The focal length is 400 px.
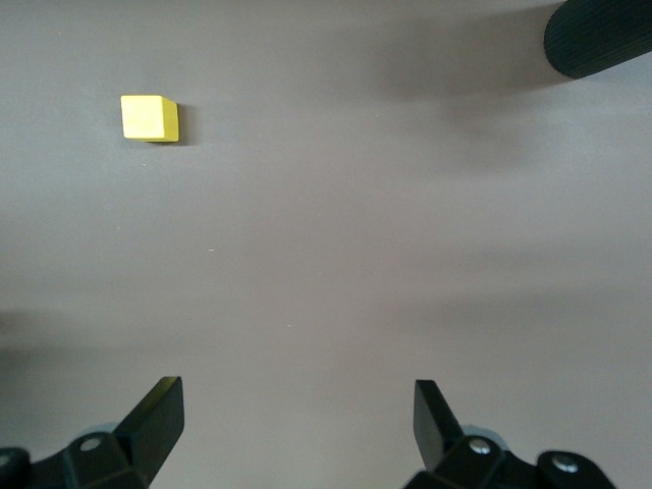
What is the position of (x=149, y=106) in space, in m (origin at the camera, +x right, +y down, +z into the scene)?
(-0.212, -0.165, 0.463)

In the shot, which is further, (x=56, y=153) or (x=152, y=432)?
(x=56, y=153)

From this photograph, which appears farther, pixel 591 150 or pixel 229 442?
pixel 229 442

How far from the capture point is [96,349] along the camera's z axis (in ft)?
1.884

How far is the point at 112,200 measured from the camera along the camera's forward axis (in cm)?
53.4

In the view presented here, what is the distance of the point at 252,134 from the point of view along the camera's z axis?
517 millimetres

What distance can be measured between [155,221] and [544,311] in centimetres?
56.0

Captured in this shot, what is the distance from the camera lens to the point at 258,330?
56.6 centimetres

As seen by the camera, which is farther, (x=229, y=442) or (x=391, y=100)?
(x=229, y=442)

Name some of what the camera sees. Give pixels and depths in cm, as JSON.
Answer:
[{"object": "block", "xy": [150, 118], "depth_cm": 46.6}]

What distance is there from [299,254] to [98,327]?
12.33 inches

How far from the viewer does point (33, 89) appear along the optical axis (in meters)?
0.509

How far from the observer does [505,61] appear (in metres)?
0.498

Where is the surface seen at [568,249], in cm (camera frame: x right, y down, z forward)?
(33.2, 0.4, 54.1)

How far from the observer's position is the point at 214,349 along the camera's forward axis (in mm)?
573

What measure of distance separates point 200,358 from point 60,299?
0.708 feet

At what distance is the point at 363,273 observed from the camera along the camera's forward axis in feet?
1.803

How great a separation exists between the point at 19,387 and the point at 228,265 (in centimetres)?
37.5
